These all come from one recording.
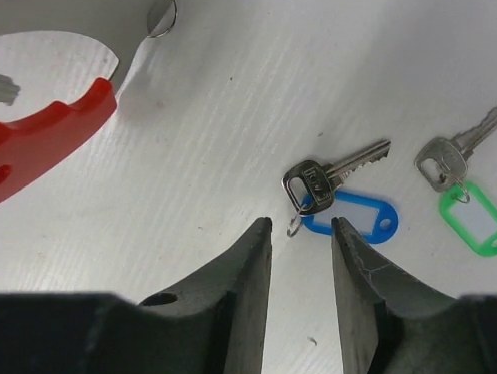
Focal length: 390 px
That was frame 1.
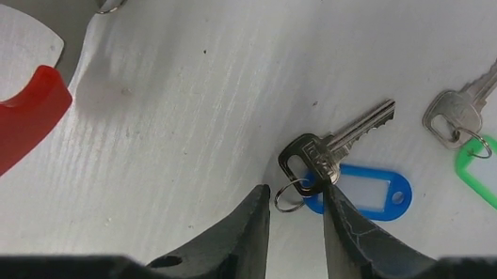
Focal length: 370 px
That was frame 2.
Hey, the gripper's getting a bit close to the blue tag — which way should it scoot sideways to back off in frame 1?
Left.
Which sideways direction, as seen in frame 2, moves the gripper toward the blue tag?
Right.
